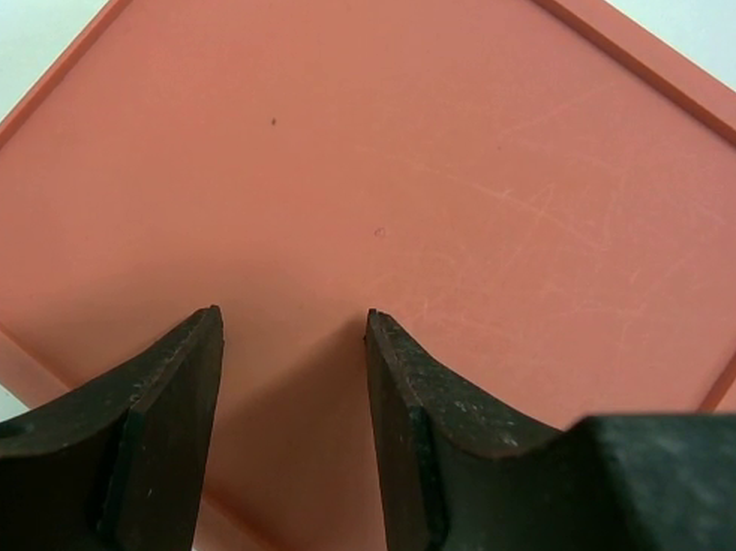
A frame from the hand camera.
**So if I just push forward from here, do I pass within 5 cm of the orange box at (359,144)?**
yes

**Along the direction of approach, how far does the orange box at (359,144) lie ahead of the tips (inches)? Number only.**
1.7

